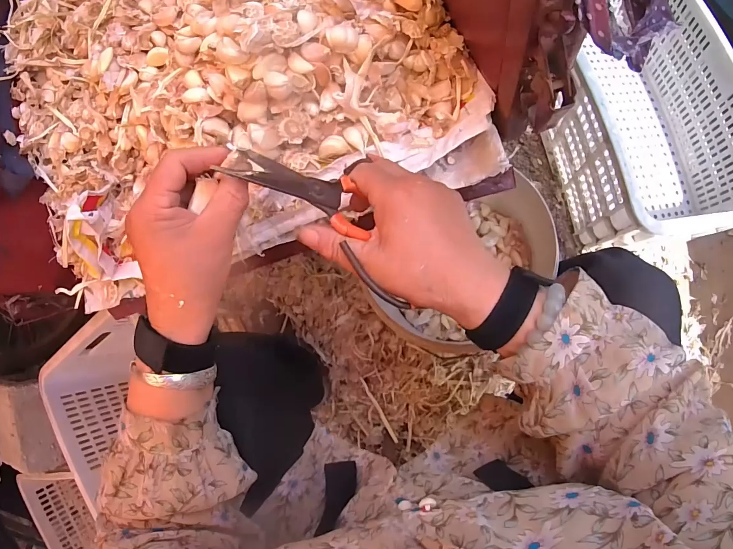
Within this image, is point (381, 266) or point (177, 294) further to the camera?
point (381, 266)

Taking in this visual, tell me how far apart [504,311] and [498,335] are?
1.7cm

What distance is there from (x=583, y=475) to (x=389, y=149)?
31.7cm

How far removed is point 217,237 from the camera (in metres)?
0.223

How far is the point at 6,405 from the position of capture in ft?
1.623

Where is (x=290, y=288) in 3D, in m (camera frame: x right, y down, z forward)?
(-0.140, 0.025, 0.725)

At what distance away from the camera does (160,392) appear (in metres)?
0.220

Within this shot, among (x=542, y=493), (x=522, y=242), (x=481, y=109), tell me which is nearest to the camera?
(x=542, y=493)

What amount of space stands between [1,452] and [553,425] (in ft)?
3.212

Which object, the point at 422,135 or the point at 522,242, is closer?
the point at 422,135

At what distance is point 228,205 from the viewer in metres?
0.224

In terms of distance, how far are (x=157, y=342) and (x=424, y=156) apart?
0.256 metres

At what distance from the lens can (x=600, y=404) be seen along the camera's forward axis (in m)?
0.200

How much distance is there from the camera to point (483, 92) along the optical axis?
309 mm

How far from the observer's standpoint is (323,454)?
37.9 cm

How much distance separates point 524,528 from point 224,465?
20.9 cm

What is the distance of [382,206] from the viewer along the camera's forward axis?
25.3cm

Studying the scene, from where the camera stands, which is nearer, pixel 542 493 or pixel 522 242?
pixel 542 493

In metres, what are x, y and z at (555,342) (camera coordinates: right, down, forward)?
(0.117, 0.039, 0.224)

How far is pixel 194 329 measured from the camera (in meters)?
0.226

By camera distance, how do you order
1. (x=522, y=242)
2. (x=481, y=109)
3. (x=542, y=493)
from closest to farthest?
(x=542, y=493), (x=481, y=109), (x=522, y=242)

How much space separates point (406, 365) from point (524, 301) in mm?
470

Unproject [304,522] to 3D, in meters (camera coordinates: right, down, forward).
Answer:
(-0.053, 0.233, 0.320)
